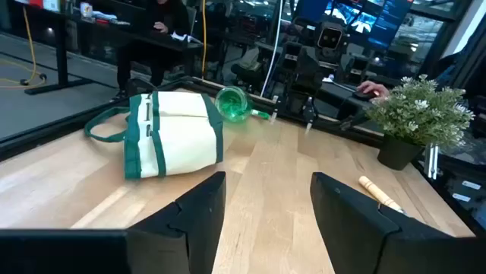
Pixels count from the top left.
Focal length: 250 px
Q1. In this view, are the fingertips located to the right of the bag at (172, 135)?
A1. yes

Q2. is the claw on the right of the wooden handle?
A2. no

Q3. In which vertical direction within the image would the gripper move away from the wooden handle?
A3. up

Q4. Going by the picture alone, is the wooden handle up or down from the bag at (172, 135)? One word.
A4. down

Q5. Would advancing the gripper 0.24m along its pointing direction carry the fingertips beyond the point level with the wooden handle?
A5. no

